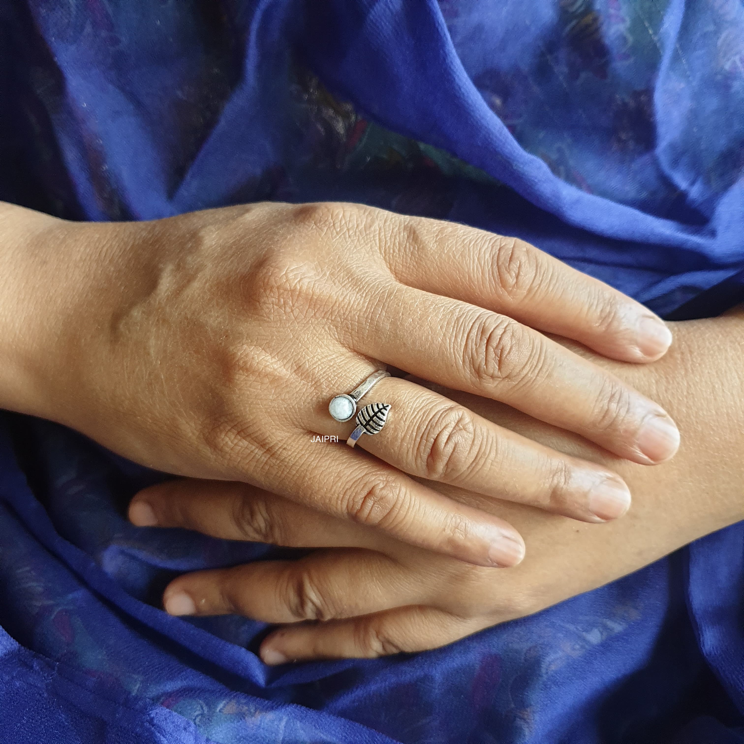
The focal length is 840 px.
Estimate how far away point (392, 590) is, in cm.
22.5
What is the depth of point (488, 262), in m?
0.21
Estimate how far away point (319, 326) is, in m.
0.20
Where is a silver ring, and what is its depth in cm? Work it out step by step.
Position in the image: (352, 399)
Opposite edges: (331, 416), (388, 372)
Apparent span = sqrt((388 - 331)^2 + (416 - 372)^2) = 72 px
True span: about 1.7 cm
Depth = focal length * true span / apparent span = 840 * 1.7 / 72 = 19.8 cm
